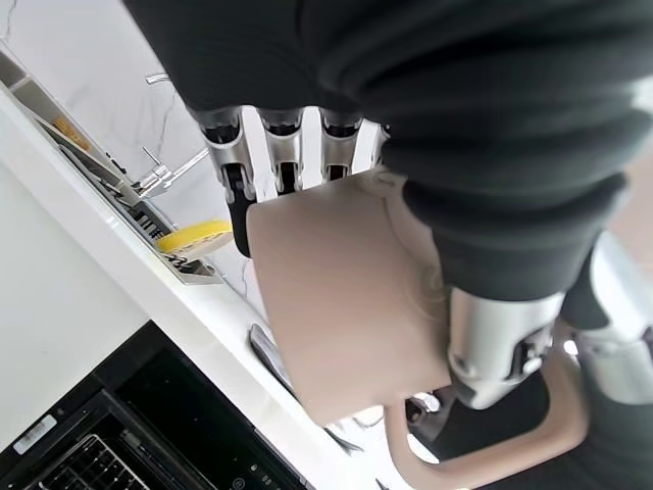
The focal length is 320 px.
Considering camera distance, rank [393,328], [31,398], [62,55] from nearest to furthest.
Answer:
[393,328], [31,398], [62,55]

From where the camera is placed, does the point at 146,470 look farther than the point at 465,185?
Yes

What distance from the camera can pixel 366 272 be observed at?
10.6cm

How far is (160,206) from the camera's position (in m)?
0.934

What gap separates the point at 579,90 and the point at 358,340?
82 millimetres

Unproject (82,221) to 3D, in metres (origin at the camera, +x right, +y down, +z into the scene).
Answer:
(-0.313, -0.056, 0.400)

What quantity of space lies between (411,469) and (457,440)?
0.034 meters

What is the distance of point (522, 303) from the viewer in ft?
0.291

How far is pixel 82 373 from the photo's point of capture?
0.414 metres

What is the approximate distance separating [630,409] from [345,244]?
109mm

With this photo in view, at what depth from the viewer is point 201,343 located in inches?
16.13

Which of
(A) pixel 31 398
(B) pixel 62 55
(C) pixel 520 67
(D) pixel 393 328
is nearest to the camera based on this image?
(C) pixel 520 67

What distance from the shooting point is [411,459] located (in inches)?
4.30

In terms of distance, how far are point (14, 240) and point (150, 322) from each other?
19.7cm

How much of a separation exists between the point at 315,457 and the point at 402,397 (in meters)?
0.382

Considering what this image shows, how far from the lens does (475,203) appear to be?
7.4 centimetres

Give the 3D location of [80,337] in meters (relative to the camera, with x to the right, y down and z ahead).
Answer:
(-0.327, 0.093, 0.415)

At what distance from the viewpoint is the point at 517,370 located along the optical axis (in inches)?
3.39

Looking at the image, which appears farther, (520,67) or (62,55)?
(62,55)

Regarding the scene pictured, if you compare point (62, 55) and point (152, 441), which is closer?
point (152, 441)

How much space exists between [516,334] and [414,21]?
7.5cm

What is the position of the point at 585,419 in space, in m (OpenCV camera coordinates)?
(0.088, 0.054, 0.111)

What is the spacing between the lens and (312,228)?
112 millimetres
